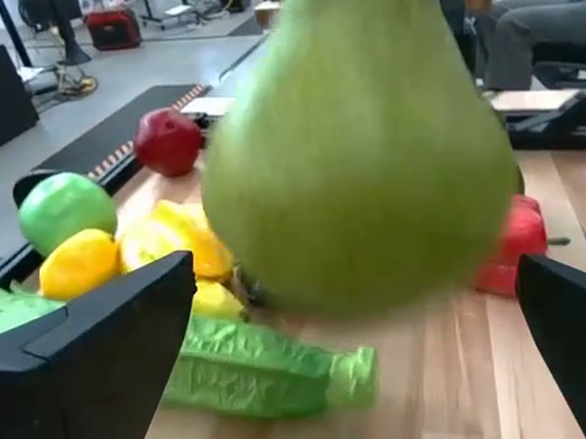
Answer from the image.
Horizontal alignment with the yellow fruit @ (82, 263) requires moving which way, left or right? Left.
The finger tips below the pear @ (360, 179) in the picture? Yes.
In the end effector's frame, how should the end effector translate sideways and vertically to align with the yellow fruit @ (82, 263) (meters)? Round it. Left by 0.21 meters and down by 0.11 meters.
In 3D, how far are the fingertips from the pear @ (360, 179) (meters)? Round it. 0.03 meters.
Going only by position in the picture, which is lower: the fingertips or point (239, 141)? The fingertips.
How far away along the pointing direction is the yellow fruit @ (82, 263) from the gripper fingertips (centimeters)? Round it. 21 centimeters.
